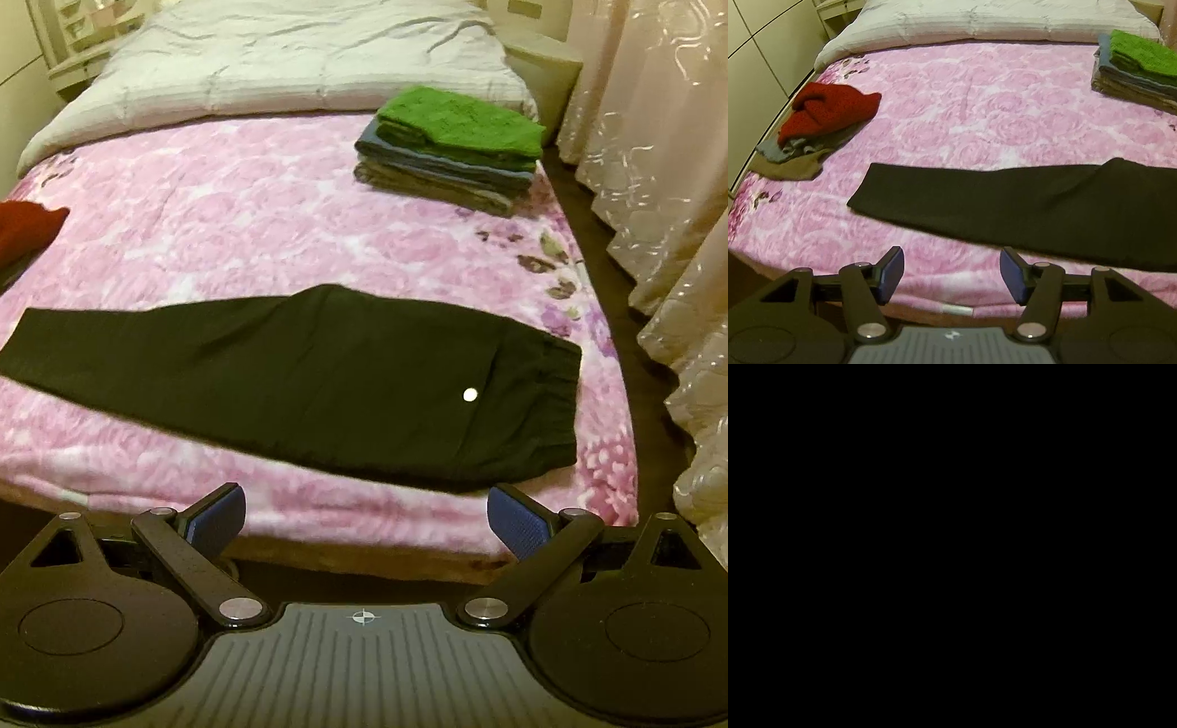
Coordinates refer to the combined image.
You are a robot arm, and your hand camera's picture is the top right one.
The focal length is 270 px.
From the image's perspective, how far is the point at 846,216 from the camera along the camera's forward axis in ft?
1.849

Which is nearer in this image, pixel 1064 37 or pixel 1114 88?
pixel 1114 88

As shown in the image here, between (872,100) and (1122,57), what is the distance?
0.753 metres

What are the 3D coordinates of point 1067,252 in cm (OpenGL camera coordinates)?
(19.5, -11.9, -42.2)

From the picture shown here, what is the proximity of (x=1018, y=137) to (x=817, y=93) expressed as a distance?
564mm

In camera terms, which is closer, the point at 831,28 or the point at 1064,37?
the point at 1064,37

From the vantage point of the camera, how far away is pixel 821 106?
2.224 feet

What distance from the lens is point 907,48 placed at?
105.7 centimetres

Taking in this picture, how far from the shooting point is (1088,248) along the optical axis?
1.365 ft

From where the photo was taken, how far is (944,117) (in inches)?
29.00

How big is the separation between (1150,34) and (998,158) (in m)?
0.902

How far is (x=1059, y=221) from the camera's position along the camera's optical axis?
46.4cm

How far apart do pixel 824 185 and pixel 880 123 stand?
243 millimetres

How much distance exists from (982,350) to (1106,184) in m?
0.523

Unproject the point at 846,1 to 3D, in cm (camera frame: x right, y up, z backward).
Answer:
(-82.4, 141.9, -167.4)

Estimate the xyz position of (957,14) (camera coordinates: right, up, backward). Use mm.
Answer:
(21, 666, -940)

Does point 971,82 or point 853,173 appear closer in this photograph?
point 853,173

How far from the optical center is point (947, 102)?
2.535ft

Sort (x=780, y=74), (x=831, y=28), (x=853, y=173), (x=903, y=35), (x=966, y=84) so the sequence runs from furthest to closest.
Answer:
(x=831, y=28) > (x=780, y=74) > (x=903, y=35) > (x=966, y=84) > (x=853, y=173)

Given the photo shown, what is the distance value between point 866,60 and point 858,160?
60.3 centimetres

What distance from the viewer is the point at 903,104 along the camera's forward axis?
802 millimetres

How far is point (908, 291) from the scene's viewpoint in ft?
1.451

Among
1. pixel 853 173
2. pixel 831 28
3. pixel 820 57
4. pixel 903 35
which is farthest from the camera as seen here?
pixel 831 28
